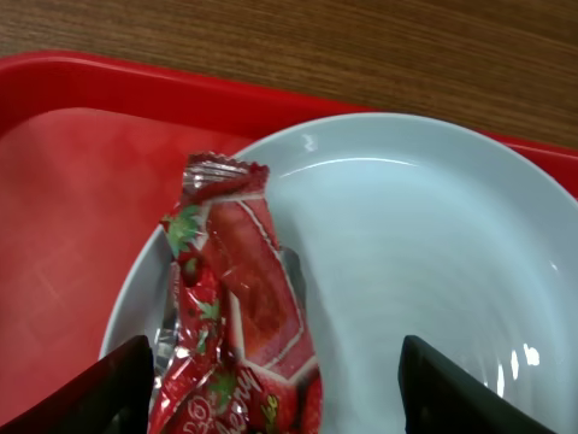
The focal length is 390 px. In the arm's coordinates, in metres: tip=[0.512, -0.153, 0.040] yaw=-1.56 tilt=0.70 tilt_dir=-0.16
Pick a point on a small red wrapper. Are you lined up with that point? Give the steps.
Small red wrapper: at (240, 381)
Where the gripper would land if lowered straight down: (267, 349)
Error right in the picture ≈ -0.007 m
Error up in the picture ≈ -0.010 m
Picture right, in the arm's axes = (cos(yaw), sin(yaw)) = (cos(-1.56), sin(-1.56)) = (0.011, -1.000)
Picture up, in the arm's axes = (-sin(yaw), cos(yaw)) = (1.000, 0.011)
Move = error right · picture right + error up · picture up = -0.007 · (0.011, -1.000) + (-0.010) · (1.000, 0.011) = (-0.010, 0.007) m
Target = tip + move = (0.512, -0.153) + (-0.010, 0.007) = (0.502, -0.146) m
Distance to move = √((-0.010)² + 0.007²) = 0.012 m
Lined up (within 0.02 m)? 0.012 < 0.02, so yes
